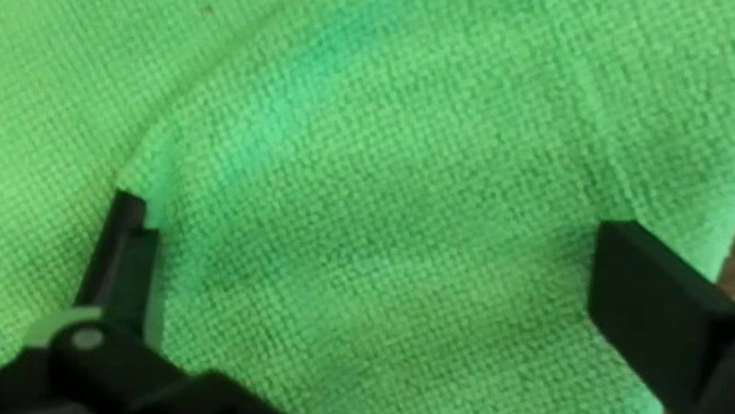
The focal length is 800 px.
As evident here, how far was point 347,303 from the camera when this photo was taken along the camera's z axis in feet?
0.558

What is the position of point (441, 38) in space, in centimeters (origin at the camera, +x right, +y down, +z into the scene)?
(1.5, -3.5, 16.6)

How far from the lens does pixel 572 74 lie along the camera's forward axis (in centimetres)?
16.9

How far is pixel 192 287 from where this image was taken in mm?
164

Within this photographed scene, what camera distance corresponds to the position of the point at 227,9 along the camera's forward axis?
0.161 metres

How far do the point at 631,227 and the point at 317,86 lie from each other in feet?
0.219

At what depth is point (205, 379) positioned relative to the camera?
3.79 inches

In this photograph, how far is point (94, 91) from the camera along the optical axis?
0.526ft

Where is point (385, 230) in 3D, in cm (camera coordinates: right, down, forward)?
(0.3, 0.5, 16.9)

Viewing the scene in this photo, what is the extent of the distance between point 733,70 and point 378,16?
0.070m

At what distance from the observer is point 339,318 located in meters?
0.170

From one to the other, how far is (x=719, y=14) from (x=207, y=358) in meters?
0.124

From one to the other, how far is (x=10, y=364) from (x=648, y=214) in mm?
126

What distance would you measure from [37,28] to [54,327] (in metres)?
0.076

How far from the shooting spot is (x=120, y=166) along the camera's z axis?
6.36 inches

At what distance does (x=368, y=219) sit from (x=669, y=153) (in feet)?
0.202

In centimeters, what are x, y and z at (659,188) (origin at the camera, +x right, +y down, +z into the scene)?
(5.8, -0.4, 17.1)

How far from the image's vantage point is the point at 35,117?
0.524 ft
